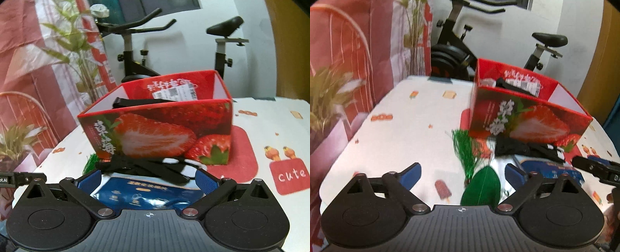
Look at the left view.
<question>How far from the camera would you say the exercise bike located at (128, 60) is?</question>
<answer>Close to 89.9 cm.</answer>
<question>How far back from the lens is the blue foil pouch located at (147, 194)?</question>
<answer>The blue foil pouch located at (147, 194) sits about 18.3 cm away.</answer>
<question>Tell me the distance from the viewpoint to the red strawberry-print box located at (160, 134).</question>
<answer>I'd say 25.6 cm.</answer>
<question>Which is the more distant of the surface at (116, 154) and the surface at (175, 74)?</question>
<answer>The surface at (175, 74), it's more distant.</answer>
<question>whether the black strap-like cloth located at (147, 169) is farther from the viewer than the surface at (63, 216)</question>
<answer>yep</answer>
